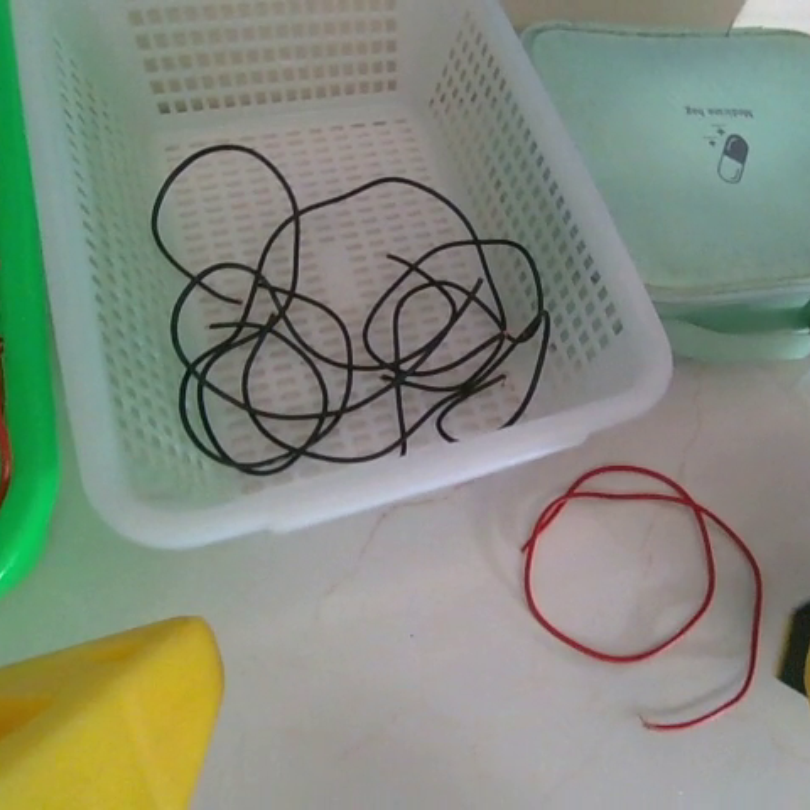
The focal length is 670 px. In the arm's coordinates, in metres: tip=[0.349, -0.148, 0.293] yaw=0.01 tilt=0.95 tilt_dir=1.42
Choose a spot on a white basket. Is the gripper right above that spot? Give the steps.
White basket: at (299, 502)
Going straight down, the gripper lands at: (395, 721)
Offset right in the picture: about -0.049 m
Offset up in the picture: about 0.075 m
Picture right, in the arm's axes = (cos(yaw), sin(yaw)) = (cos(0.01), sin(0.01)) = (1.000, 0.010)
Picture up, in the arm's axes = (-sin(yaw), cos(yaw)) = (-0.010, 1.000)
Move = offset right * picture right + offset up * picture up = -0.049 * (1.000, 0.010) + 0.075 * (-0.010, 1.000) = (-0.050, 0.075) m
Target = tip + move = (0.349, -0.148) + (-0.050, 0.075) = (0.299, -0.073) m
Length of the move = sqrt((-0.050)^2 + 0.075^2) = 0.090 m
Lined up (within 0.02 m)? 0.090 >= 0.02, so no
